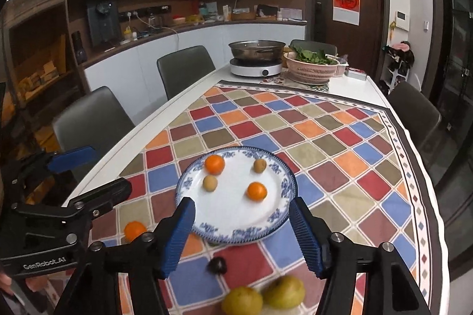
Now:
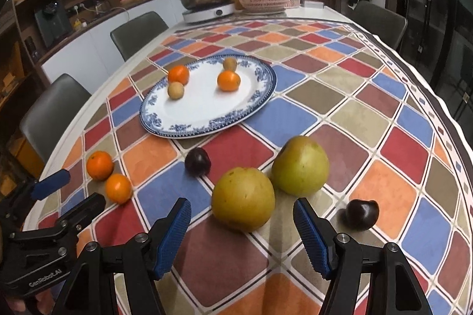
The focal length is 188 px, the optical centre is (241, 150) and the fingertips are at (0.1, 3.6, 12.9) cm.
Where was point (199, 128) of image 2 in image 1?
[224, 236]
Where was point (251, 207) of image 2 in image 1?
[245, 314]
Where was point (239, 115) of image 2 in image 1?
[257, 235]
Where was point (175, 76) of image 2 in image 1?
[211, 166]
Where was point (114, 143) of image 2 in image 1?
[148, 211]
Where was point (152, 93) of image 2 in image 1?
[188, 173]
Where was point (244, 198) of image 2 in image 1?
[243, 309]
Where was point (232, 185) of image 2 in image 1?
[237, 300]
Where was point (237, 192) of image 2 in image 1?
[240, 306]
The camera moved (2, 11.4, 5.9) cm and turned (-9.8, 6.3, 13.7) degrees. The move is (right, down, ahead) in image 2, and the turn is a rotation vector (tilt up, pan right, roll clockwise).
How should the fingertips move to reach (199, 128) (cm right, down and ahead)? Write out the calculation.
In image 1: (224, 236)
Lens distortion: too large to triangulate
Depth by eye ≈ 21.3 cm
Right of the camera ≈ -4.9 cm
Down from the camera ≈ -2.6 cm
From the fingertips = (right, down, depth) - fingertips = (-4.9, -2.6, 21.3) - (0.1, 3.6, 12.9) = (-5.0, -6.2, 8.4) cm
Between the fingers? no
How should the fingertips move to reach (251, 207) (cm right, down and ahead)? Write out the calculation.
In image 1: (245, 314)
Lens distortion: too large to triangulate
Depth by eye ≈ 11.9 cm
Right of the camera ≈ 0.6 cm
Down from the camera ≈ 3.8 cm
From the fingertips = (right, down, depth) - fingertips = (0.6, 3.8, 11.9) - (0.1, 3.6, 12.9) = (0.5, 0.2, -1.0) cm
Between the fingers? yes
